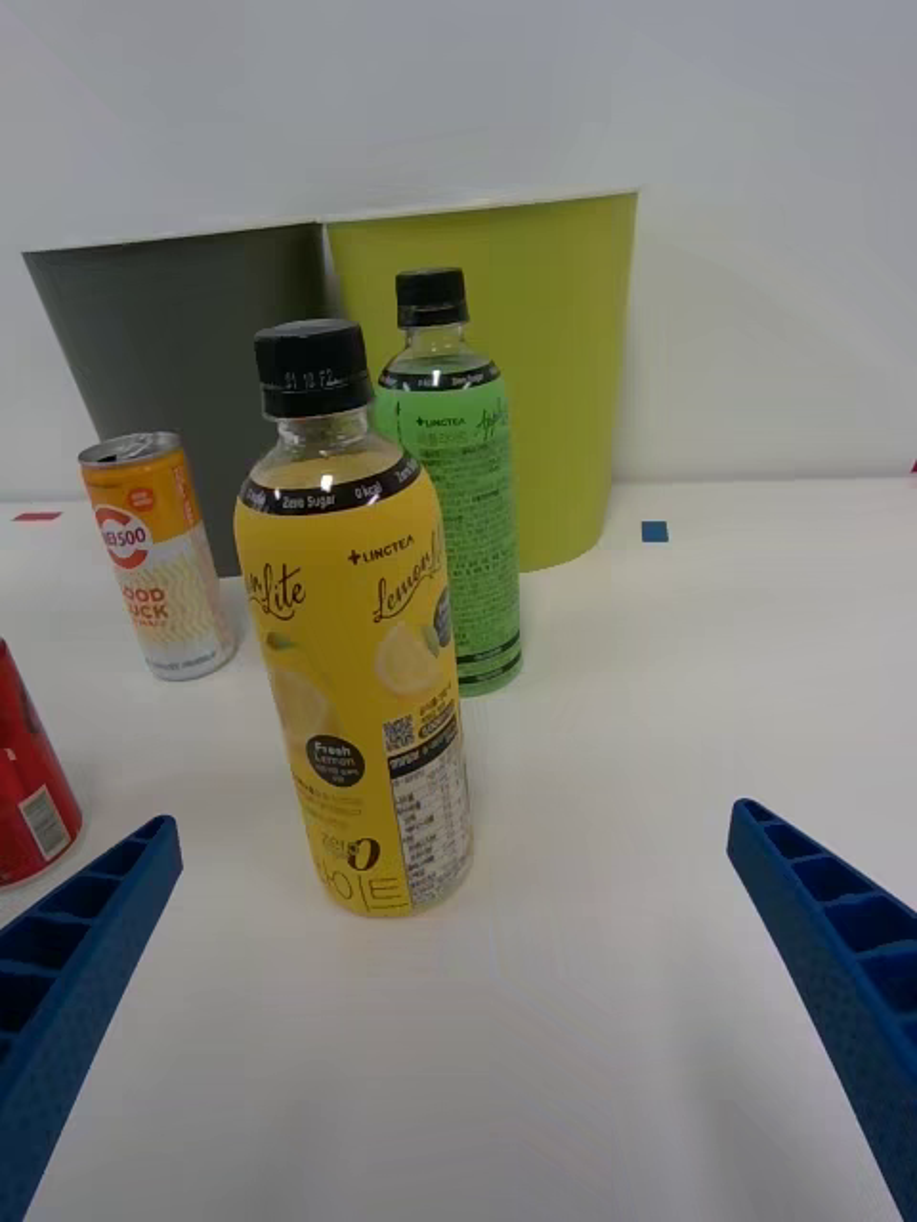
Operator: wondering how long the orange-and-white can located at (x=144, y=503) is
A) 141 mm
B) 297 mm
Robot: A)
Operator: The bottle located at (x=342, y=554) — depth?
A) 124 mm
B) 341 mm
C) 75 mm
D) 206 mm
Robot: D)
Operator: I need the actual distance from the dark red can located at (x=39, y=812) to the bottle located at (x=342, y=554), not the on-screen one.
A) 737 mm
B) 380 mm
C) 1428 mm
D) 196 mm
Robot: D)
